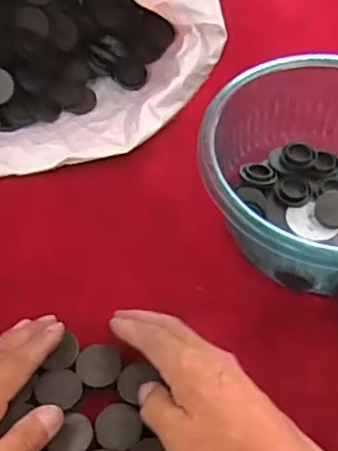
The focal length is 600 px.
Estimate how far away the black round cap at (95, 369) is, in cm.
44.1
